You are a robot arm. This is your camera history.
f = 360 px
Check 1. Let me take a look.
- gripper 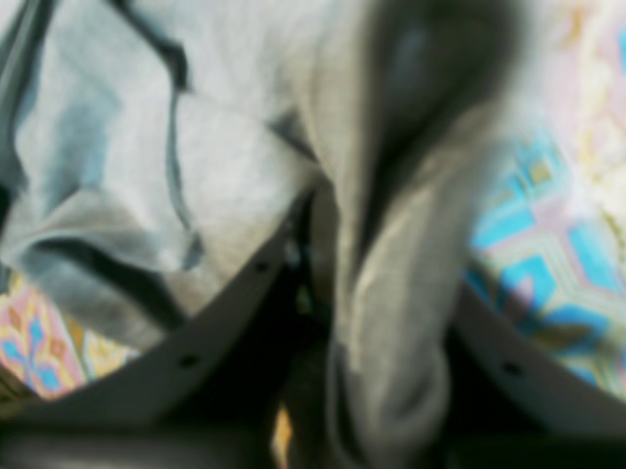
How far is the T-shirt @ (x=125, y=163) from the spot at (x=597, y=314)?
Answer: 18.8 cm
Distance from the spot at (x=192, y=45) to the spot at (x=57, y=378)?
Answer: 21.4 cm
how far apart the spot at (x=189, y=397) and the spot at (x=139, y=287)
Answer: 13.3 cm
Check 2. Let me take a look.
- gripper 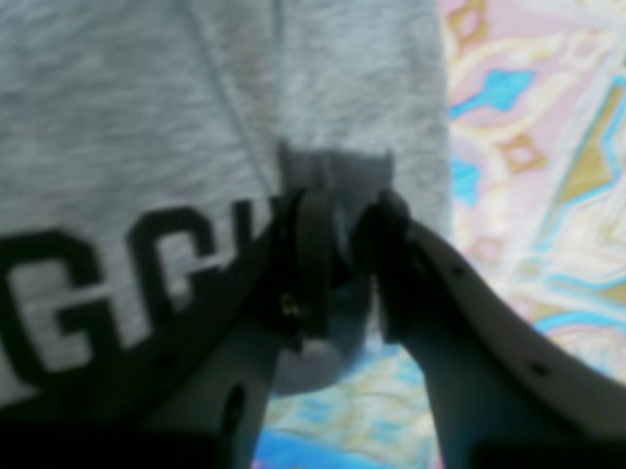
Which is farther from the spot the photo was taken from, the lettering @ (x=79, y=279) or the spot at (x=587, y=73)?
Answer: the lettering @ (x=79, y=279)
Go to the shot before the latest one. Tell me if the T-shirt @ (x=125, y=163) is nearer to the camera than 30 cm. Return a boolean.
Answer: true
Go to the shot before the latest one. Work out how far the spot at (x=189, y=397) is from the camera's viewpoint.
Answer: 5.2 cm
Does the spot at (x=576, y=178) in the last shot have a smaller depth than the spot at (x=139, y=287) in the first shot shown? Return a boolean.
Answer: true
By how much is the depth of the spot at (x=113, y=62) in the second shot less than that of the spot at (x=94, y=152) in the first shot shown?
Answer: 6.9 cm
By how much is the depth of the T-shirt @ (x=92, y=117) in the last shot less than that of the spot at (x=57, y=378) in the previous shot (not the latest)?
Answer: 12.7 cm
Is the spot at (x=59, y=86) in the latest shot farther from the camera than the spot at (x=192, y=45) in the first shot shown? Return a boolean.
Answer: false
